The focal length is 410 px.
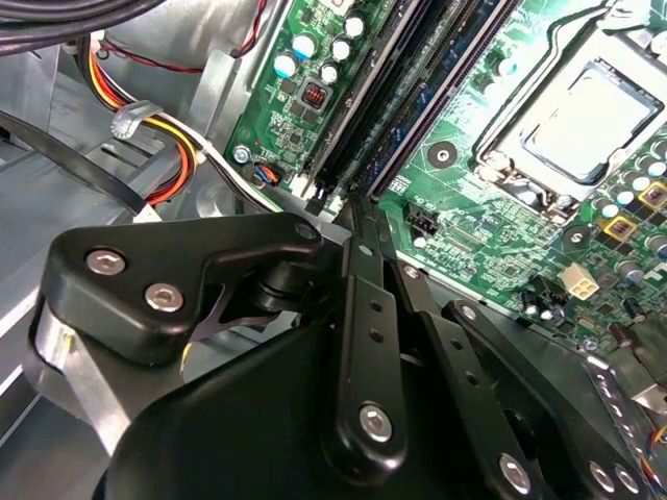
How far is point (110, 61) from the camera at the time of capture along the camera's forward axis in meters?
0.175

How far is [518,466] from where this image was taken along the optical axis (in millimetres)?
68

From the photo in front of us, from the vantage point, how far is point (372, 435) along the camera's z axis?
0.063 m

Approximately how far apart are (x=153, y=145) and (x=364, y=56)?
0.099 metres

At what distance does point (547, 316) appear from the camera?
20.0 centimetres

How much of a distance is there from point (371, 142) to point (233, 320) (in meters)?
0.093

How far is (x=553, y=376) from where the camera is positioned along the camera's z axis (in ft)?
0.683

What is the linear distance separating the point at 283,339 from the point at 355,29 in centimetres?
10.9

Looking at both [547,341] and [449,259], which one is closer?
[449,259]

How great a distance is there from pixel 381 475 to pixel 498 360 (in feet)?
0.182

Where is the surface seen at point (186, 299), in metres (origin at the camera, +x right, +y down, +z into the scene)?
(-0.027, 0.010, 0.077)

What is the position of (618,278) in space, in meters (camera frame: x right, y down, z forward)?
(0.136, 0.015, 0.193)

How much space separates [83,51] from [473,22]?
12.7 cm

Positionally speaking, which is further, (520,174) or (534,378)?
(520,174)

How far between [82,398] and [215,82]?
0.443ft

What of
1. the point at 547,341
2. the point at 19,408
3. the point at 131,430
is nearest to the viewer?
the point at 131,430

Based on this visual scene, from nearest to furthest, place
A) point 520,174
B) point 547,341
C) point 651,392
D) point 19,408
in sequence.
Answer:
point 19,408, point 520,174, point 651,392, point 547,341

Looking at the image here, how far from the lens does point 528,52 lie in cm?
14.8

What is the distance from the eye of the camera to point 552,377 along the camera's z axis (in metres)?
0.207

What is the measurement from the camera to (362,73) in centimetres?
14.3

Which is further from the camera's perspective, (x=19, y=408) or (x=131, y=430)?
(x=19, y=408)

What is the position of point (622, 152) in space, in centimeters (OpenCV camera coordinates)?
(11.4, -3.7, 16.0)

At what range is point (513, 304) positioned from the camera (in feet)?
0.699
